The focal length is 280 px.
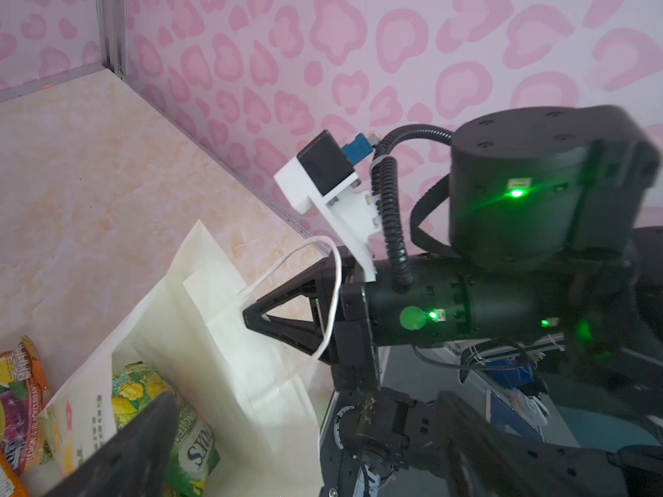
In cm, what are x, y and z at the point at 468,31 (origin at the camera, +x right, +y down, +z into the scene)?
(17.3, -26.1, 37.6)

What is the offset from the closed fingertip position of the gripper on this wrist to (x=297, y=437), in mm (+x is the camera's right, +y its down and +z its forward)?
(-17, 84, 117)

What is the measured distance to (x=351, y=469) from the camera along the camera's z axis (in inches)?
17.71

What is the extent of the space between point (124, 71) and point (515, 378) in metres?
1.139

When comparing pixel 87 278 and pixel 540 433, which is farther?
pixel 540 433

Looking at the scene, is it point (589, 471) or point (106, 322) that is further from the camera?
point (106, 322)

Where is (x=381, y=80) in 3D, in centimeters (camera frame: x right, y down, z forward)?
(7.5, -24.5, 44.1)

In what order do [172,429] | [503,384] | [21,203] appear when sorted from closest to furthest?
1. [172,429]
2. [21,203]
3. [503,384]

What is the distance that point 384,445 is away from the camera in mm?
360

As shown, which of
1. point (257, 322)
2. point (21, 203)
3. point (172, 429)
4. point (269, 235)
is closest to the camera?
point (172, 429)

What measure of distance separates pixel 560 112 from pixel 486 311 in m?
0.098

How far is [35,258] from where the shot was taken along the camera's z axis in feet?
1.105

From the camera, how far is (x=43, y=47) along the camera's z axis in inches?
16.89

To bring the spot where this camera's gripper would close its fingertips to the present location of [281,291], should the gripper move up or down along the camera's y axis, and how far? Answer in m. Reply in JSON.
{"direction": "up", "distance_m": 0.022}

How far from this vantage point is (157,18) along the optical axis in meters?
0.485

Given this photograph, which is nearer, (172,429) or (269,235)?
(172,429)

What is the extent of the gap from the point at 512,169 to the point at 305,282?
0.412ft

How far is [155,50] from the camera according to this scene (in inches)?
20.67

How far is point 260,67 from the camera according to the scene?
48.4 cm

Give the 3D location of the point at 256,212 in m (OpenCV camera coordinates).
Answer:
(-0.161, -0.071, 0.573)

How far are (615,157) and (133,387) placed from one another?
376 mm

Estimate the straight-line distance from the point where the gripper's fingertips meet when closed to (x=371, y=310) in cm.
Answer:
9.2

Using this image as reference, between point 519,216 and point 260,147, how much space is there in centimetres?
55.2

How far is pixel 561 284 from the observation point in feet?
0.531

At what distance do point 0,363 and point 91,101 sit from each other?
1.427 feet

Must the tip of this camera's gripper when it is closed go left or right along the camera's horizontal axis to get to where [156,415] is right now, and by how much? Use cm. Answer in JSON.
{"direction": "left", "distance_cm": 4.2}

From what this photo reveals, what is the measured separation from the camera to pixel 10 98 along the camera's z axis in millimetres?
403
